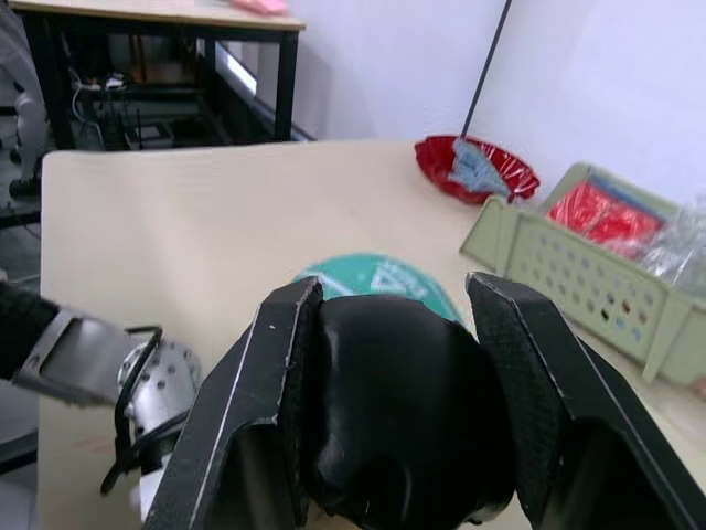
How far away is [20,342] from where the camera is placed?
0.287m

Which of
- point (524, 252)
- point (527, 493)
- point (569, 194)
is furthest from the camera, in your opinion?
point (569, 194)

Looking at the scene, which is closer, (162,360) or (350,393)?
(350,393)

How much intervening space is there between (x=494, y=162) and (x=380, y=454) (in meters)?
0.860

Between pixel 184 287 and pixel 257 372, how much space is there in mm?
478

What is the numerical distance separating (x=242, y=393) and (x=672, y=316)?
512 millimetres

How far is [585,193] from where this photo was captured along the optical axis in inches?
25.99

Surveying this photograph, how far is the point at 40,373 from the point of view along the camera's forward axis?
0.289 meters

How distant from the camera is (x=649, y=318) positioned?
46.1 cm

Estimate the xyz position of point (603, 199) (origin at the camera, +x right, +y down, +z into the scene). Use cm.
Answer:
(36.3, -9.2, 63.7)

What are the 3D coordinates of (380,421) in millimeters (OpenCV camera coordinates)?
(3, 25, 68)

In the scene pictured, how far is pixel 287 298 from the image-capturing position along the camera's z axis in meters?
0.080

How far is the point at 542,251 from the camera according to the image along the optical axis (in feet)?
1.730

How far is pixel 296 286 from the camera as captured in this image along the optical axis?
0.087 meters

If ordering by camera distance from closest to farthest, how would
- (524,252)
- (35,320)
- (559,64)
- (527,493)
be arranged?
(527,493) < (35,320) < (524,252) < (559,64)

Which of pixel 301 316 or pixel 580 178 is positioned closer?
pixel 301 316

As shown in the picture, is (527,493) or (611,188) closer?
(527,493)

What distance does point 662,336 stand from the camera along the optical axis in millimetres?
453

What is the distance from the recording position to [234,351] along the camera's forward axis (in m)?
0.068

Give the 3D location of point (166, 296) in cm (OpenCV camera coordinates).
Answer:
(-21.9, 3.9, 48.7)

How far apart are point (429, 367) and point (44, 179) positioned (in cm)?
75.0

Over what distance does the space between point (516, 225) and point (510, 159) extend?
35.3 centimetres

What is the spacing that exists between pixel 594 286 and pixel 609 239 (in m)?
0.141
